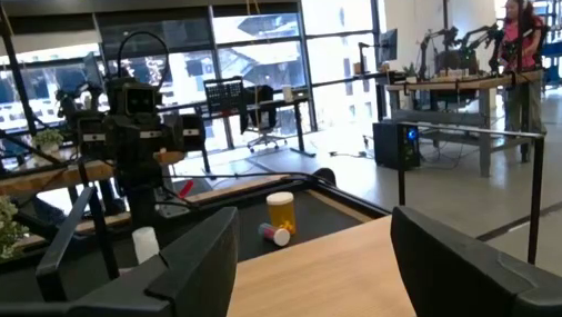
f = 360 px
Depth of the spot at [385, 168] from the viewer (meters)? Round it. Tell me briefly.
Estimated at 3.2 meters.
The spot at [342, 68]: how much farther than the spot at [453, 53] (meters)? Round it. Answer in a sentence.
The gap is 1.1 meters.
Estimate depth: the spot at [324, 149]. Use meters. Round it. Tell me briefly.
3.7 meters or so.
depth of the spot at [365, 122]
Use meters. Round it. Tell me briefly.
4.1 meters from the camera.
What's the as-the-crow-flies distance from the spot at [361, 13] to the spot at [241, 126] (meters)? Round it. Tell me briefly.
Around 1.8 meters.
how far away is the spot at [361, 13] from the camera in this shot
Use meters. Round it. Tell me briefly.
Looks like 4.0 meters.
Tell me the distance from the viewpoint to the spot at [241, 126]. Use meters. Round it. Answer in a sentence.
That's 3.7 meters.
